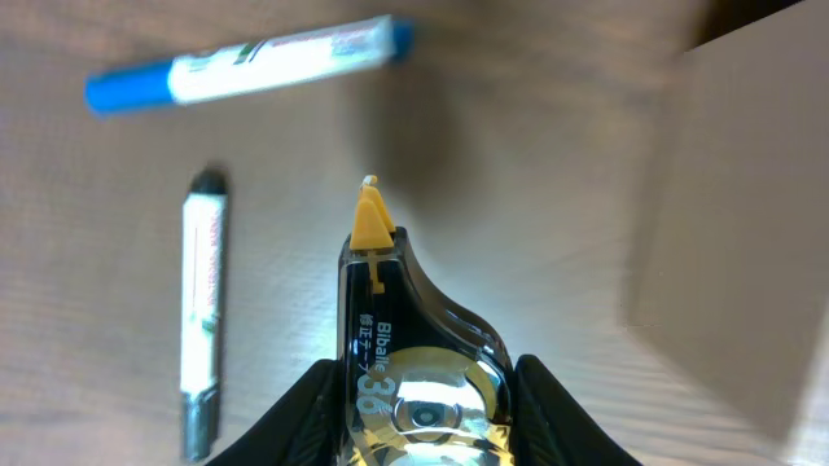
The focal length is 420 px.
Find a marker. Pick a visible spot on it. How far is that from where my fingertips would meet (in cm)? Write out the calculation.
Where the fingertips would meet: at (412, 382), depth ~ 9.5 cm
Marker: at (242, 69), depth ~ 18.0 cm
Forward = object depth - fingertip depth = 18.0 - 9.5 = 8.5 cm
Right of the fingertips ~ -7.4 cm
Down from the fingertips ~ -10.5 cm
Distance = sqrt(forward**2 + right**2 + down**2) = sqrt(8.5**2 + (-7.4)**2 + (-10.5)**2) = 15.4 cm
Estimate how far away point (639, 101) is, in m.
0.194
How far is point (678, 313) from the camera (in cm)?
21.0
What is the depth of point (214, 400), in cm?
21.0
